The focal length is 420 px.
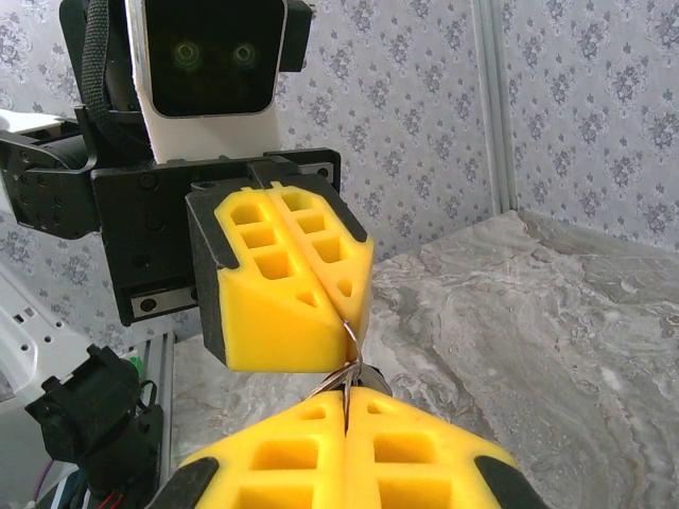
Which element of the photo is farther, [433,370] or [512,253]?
[512,253]

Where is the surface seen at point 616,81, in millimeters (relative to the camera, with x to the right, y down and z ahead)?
(406, -256, 602)

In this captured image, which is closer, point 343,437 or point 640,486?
point 343,437

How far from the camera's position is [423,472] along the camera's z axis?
60 millimetres

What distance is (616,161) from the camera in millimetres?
646

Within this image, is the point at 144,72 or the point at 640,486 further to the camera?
the point at 640,486

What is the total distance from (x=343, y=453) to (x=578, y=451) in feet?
1.251

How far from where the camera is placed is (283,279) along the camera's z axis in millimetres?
114

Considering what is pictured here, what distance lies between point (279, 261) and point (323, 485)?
0.072 m

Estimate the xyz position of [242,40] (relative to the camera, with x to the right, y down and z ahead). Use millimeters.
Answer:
(-32, -70, 135)

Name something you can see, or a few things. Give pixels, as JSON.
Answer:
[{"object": "keyring", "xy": [350, 334]}, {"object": "keys", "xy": [375, 374]}]

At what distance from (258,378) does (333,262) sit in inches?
18.84

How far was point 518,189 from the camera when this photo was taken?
87.8cm

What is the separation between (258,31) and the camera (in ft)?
0.440

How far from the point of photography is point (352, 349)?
0.361 ft

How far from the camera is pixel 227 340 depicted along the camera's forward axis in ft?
0.392

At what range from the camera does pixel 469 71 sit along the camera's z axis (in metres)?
0.800

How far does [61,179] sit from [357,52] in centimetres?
61.3
